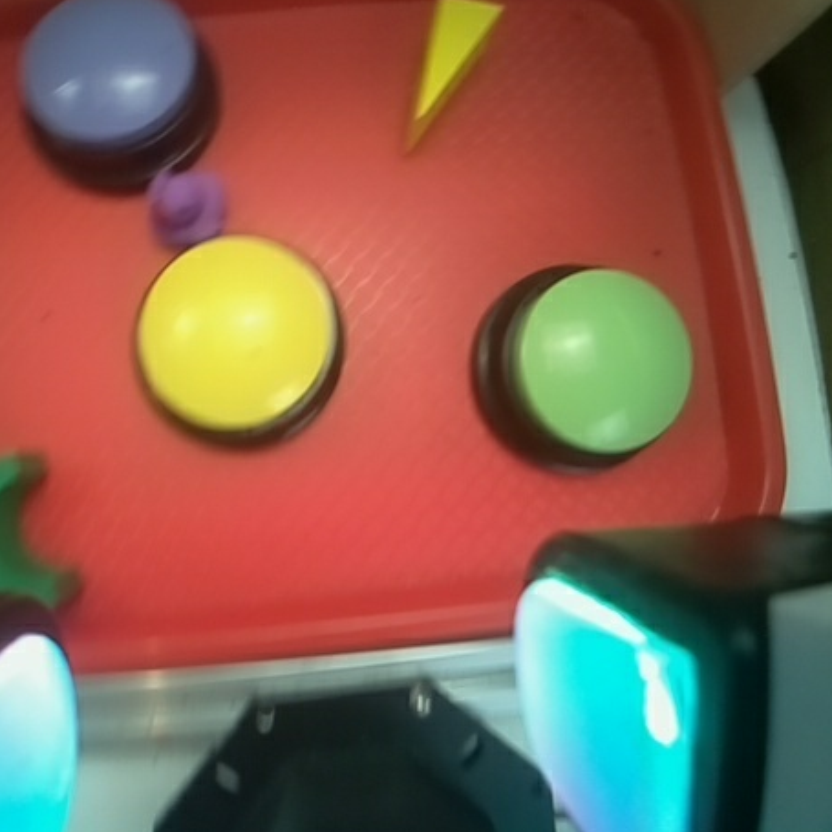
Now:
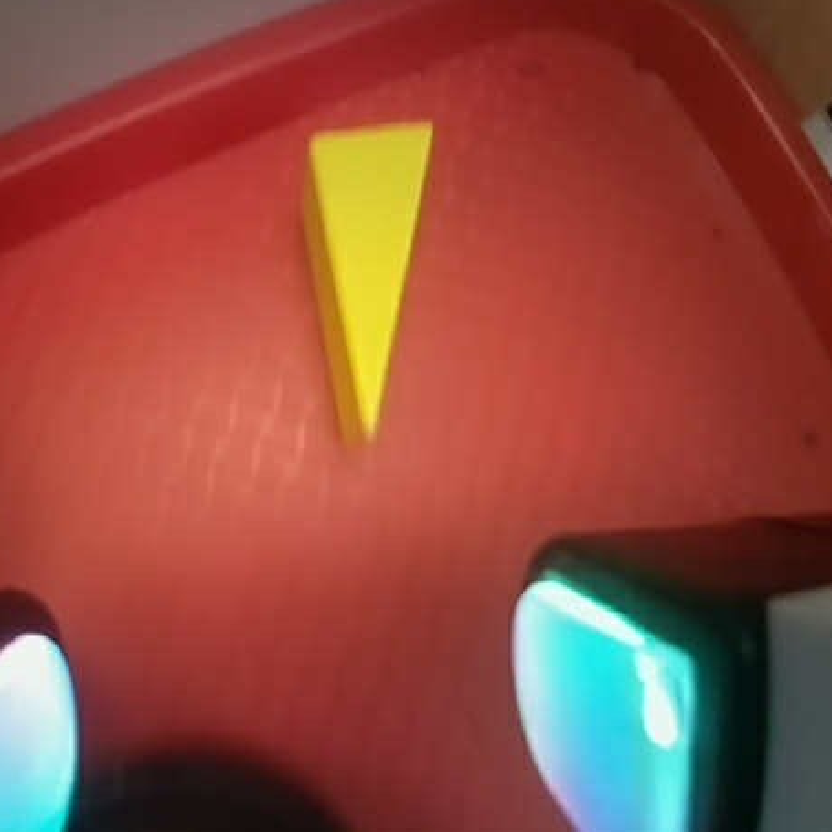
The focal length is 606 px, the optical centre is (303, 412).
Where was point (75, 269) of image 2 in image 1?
[300, 27]
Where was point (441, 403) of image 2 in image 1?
[458, 158]
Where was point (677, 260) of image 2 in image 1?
[617, 141]
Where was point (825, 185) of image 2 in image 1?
[714, 123]
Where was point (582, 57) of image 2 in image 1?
[611, 21]
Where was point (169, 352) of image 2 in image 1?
[332, 82]
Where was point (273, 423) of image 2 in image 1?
[370, 133]
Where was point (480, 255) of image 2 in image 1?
[509, 97]
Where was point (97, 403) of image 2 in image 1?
[288, 92]
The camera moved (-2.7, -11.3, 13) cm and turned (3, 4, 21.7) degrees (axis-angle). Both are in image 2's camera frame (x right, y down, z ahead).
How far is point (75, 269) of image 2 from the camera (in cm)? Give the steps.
Same point in image 1: (300, 27)
Lens distortion: too large to triangulate
Depth by eye ≈ 14.9 cm
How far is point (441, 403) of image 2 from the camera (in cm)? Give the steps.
Same point in image 1: (458, 158)
Lens distortion: small
Without the rotation = (458, 158) rotated by (-3, -4, -21.7) degrees = (317, 166)
Shift in y = 166 - 403 = -237 px
Pixels from centre = 166 - 412 = -246 px
Depth = (focal length × move down - pixels from centre × move ahead) / shift = (606 × (-11.3) - (-246) × 13) / (-237) = (-6847.8 - (-3198)) / (-237) = -3649.8 / (-237) = 15.4 cm
